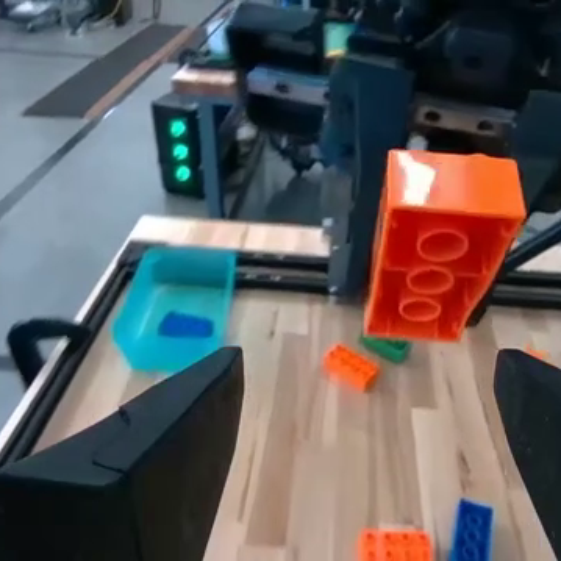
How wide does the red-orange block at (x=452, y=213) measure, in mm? 30 mm.
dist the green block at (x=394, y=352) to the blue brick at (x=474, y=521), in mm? 228 mm.
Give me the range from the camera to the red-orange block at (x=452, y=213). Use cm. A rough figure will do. 11 cm.
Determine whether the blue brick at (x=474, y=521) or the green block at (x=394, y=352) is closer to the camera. The blue brick.
